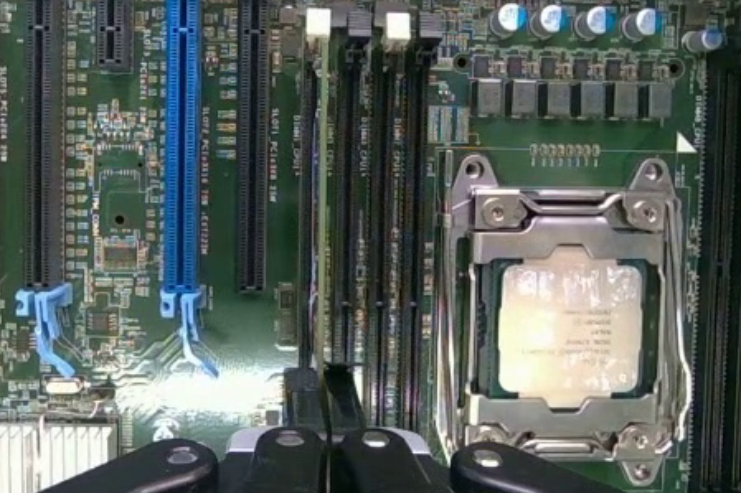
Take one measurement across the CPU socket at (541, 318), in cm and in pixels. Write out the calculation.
Actual span ≈ 7.6 cm
Opposite edges: (436, 316), (683, 323)
Span in pixels = √((683 - 436)² + (323 - 316)²) = 247 px
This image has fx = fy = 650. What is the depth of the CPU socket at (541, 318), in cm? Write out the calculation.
Distance from the camera = focal length · actual span / span in pixels = 650 · 7.6 / 247 = 20.0 cm
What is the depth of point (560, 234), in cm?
19.5
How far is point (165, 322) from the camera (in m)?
0.197
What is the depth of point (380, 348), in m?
0.198
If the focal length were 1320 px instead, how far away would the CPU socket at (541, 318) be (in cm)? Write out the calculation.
Distance from the camera = focal length · actual span / span in pixels = 1320 · 7.6 / 247 = 40.6 cm
